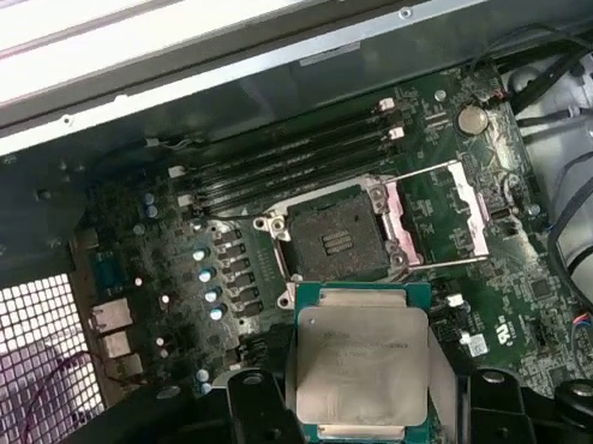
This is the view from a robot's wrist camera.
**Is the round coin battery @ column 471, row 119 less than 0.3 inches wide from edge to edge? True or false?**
False.

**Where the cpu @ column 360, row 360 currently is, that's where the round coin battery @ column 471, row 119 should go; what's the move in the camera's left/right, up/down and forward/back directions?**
3.3 inches to the left, 3.7 inches down, 6.7 inches back.

